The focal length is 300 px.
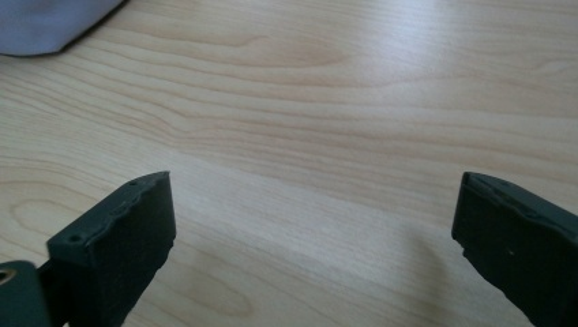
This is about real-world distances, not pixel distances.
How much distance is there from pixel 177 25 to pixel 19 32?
79 millimetres

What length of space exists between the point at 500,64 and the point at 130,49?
202 mm

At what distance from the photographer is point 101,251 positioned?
59mm

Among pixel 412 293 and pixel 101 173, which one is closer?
pixel 412 293

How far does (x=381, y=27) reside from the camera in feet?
0.563

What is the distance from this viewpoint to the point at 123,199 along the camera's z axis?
0.071 metres

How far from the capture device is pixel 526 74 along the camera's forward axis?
150 millimetres

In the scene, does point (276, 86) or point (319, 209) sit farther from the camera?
point (276, 86)

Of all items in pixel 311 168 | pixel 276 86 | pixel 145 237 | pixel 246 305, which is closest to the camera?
pixel 145 237

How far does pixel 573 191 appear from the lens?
11.6 centimetres

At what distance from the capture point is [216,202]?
0.383 ft

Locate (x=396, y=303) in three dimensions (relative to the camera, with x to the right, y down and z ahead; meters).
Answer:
(0.035, 0.045, 0.096)

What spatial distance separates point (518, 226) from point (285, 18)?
16.1 centimetres

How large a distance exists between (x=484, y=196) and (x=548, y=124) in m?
0.091

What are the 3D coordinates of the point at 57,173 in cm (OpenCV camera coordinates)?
(-9.8, 0.4, 12.5)

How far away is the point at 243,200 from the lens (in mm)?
117

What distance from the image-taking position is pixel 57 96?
5.88 inches
